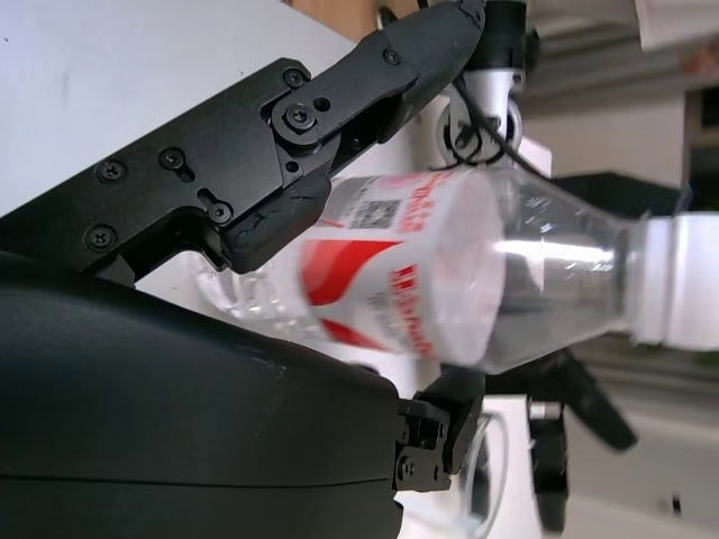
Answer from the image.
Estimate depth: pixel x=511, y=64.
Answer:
Roughly 23.3 cm from the viewpoint.
